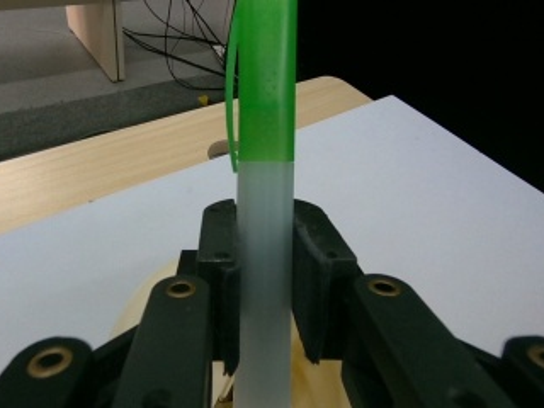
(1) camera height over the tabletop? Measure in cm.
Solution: 22.3 centimeters
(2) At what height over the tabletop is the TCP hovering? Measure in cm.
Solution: 13.8 centimeters
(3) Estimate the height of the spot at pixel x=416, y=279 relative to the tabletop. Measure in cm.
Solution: 0.0 centimeters
